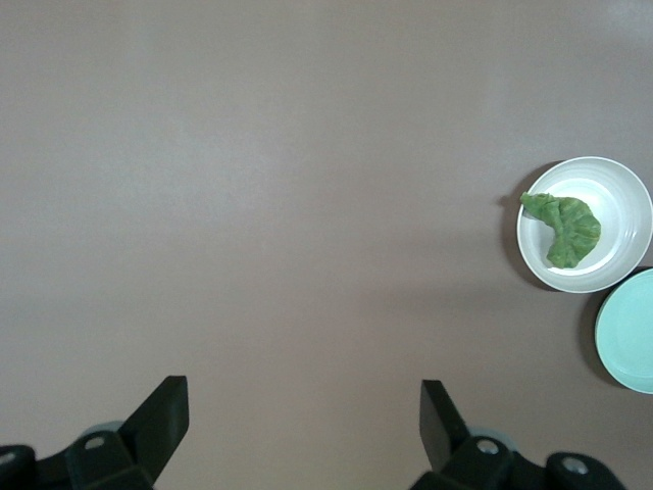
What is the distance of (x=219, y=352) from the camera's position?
0.622 m

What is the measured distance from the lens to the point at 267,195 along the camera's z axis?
59.2 centimetres

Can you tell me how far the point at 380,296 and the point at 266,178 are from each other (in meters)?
0.248

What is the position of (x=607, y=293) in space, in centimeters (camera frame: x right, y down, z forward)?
(43.1, 6.8, 60.8)

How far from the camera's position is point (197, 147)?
0.585m

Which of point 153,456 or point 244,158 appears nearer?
point 153,456

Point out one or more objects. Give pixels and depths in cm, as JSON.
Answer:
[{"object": "lettuce", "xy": [564, 226], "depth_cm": 57.9}, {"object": "beige plate", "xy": [624, 199], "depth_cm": 57.5}]

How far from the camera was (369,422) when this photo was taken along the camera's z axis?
0.634m

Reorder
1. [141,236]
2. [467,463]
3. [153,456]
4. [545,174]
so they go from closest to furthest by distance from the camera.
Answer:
[467,463] → [153,456] → [545,174] → [141,236]

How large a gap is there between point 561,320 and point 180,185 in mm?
622

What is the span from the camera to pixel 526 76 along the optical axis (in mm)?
570

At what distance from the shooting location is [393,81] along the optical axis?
0.572 metres

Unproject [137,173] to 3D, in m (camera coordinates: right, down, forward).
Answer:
(-0.289, -0.115, 0.590)

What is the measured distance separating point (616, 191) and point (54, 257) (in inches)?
33.56

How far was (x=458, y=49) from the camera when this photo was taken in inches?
22.32

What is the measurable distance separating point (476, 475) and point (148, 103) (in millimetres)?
630

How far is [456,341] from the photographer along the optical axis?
0.617 meters

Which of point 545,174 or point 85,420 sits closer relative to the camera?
point 545,174
